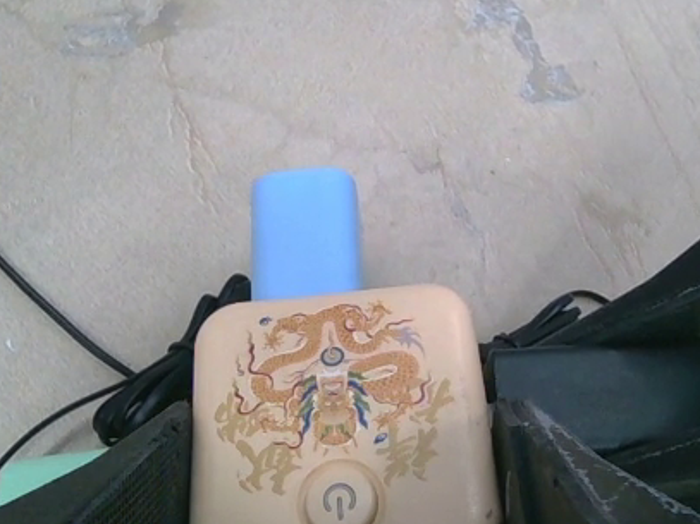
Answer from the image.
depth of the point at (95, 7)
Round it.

The camera is 25 cm from the point at (95, 7).

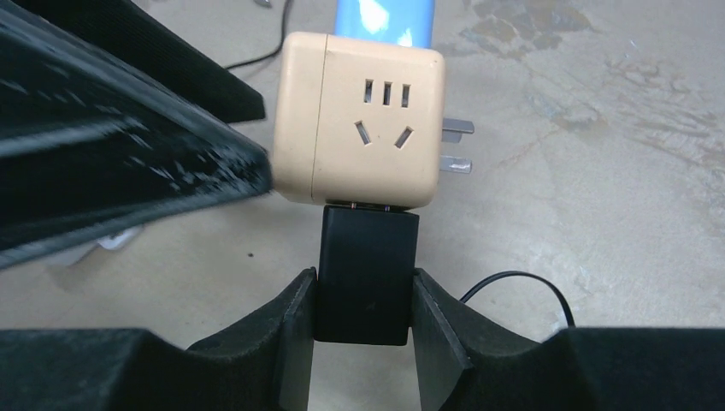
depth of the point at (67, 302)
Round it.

The camera is 22 cm from the point at (67, 302).

